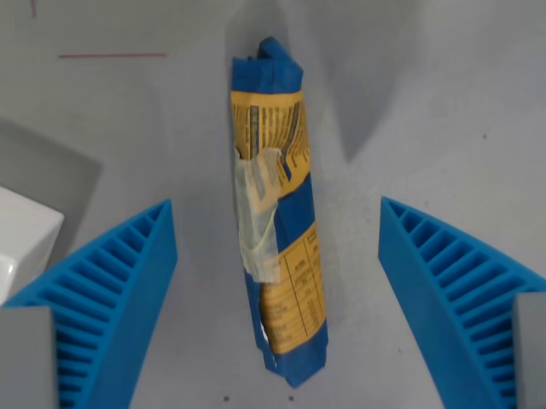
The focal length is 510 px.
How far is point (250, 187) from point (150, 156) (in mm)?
59

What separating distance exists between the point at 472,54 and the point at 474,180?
56mm

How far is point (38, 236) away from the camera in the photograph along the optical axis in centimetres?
22.7

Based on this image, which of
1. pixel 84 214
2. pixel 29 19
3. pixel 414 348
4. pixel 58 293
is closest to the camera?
pixel 58 293

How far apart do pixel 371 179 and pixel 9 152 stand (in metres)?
0.165

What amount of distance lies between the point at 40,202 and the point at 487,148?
0.208 meters

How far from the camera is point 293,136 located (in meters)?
0.206

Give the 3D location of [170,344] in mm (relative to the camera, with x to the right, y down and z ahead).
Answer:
(-56, 72, 277)

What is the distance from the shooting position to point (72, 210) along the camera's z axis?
24.7 cm

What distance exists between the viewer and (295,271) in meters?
0.227

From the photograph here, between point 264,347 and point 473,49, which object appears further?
point 264,347

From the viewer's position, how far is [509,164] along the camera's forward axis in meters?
0.236

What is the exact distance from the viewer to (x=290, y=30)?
0.214 meters

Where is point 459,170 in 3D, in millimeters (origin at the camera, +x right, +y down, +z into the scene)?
(84, -18, 237)

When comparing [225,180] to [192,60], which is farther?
[225,180]

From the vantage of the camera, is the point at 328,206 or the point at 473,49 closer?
the point at 473,49

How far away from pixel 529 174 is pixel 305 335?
126 mm

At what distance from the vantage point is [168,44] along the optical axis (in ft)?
0.712

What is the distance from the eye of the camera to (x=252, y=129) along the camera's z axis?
19.6 centimetres

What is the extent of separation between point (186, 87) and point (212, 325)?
12.4 centimetres

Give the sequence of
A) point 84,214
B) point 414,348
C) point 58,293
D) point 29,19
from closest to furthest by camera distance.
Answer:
1. point 58,293
2. point 29,19
3. point 84,214
4. point 414,348

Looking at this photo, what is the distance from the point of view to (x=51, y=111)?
0.228m

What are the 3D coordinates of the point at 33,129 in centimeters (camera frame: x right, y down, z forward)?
(-10.8, -3.6, 23.2)
